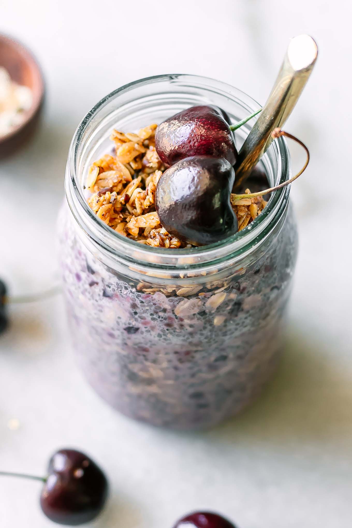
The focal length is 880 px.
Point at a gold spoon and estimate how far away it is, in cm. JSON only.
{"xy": [278, 103], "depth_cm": 26.2}
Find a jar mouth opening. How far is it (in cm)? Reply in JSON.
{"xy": [177, 254], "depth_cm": 27.6}
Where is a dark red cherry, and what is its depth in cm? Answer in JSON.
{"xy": [197, 200], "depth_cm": 27.3}
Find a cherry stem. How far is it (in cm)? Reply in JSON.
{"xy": [266, 191], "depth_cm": 27.9}
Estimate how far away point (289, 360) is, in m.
0.418
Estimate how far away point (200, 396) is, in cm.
36.1
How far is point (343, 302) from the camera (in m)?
0.428
